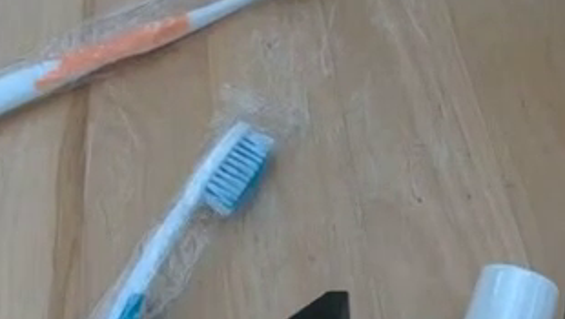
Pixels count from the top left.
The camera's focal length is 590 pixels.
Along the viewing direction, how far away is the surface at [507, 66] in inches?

7.9 inches

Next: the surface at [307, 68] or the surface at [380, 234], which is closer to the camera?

the surface at [380, 234]

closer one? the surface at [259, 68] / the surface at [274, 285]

the surface at [274, 285]

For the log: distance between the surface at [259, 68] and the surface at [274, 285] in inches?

3.4 inches

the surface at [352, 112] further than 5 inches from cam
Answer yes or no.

yes

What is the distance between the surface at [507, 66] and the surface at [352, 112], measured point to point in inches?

2.3 inches

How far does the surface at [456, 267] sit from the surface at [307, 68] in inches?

3.7 inches

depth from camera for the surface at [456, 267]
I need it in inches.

6.6 inches

